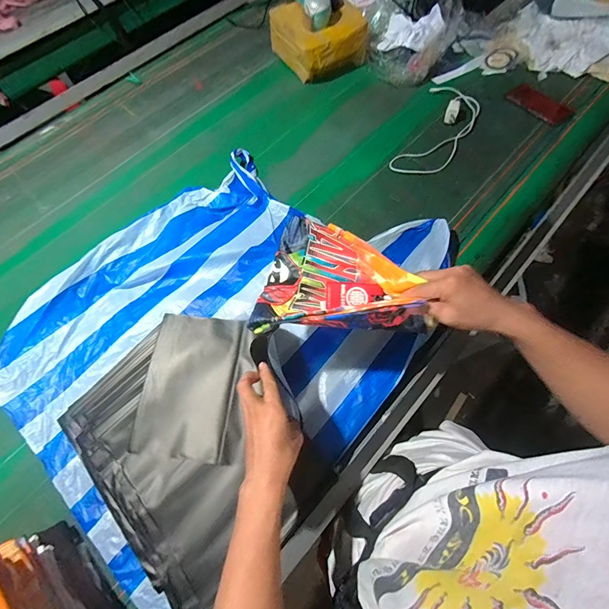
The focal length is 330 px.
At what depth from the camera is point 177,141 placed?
91.2 cm

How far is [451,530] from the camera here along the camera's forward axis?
33.9 centimetres

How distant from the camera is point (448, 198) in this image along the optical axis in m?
0.76

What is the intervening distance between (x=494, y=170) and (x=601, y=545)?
0.76 m

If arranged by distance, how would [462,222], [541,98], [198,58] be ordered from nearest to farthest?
[462,222], [541,98], [198,58]

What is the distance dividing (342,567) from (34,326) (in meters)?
0.70

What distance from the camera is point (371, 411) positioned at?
586 mm

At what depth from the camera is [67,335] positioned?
0.68m

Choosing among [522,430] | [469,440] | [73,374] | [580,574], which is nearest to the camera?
[580,574]

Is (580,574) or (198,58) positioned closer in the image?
(580,574)

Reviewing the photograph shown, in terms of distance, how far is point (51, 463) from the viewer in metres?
0.58

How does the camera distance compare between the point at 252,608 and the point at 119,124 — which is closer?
the point at 252,608

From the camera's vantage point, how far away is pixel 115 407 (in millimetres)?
606

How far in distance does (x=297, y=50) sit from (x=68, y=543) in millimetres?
1174

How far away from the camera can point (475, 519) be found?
1.054 feet

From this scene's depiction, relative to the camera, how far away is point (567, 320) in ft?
5.20

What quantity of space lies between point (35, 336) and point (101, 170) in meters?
0.48

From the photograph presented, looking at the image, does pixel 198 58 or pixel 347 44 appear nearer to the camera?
pixel 347 44

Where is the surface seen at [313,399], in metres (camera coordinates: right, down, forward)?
(0.016, 0.173, 0.605)

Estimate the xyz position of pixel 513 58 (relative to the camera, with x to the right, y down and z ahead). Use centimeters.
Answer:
(58.1, -68.5, 92.7)

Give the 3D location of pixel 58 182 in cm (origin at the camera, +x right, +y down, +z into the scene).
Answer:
(-65.1, -32.2, 87.8)

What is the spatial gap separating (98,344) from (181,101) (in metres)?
0.75

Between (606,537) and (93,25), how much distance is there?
1.92 metres
